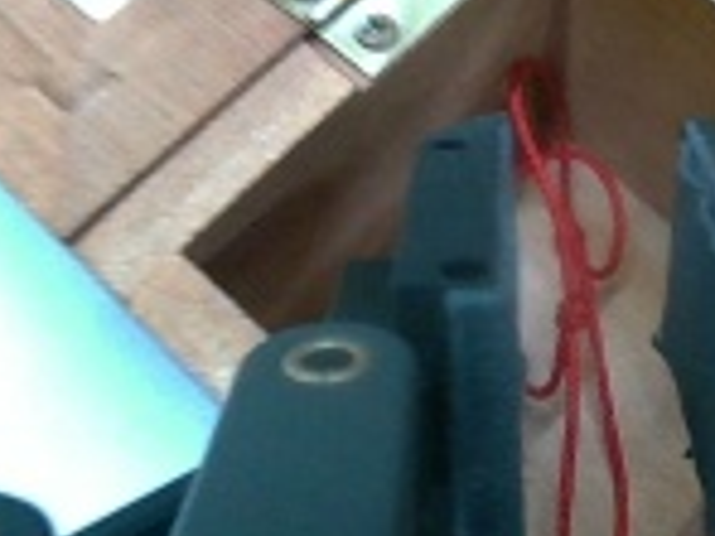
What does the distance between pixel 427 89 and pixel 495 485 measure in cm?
5.5

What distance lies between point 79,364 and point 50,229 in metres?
0.053

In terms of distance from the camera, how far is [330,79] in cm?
10.4

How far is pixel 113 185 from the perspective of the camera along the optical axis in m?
0.102

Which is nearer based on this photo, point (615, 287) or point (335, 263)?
point (335, 263)

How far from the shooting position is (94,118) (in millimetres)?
106

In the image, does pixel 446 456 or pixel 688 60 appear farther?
pixel 688 60

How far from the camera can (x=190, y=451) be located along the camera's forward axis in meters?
0.146

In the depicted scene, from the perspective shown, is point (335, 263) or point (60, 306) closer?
point (335, 263)

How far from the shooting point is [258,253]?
111 mm

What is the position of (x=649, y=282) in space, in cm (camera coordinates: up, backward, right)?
(-0.2, -14.6, 4.2)

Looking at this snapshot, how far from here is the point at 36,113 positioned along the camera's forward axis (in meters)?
0.108

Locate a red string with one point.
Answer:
(591, 364)

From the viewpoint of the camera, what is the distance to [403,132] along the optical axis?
0.389 ft

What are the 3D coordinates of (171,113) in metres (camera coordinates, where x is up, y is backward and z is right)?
(0.015, -0.105, -0.017)

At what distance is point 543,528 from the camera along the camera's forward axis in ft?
0.444
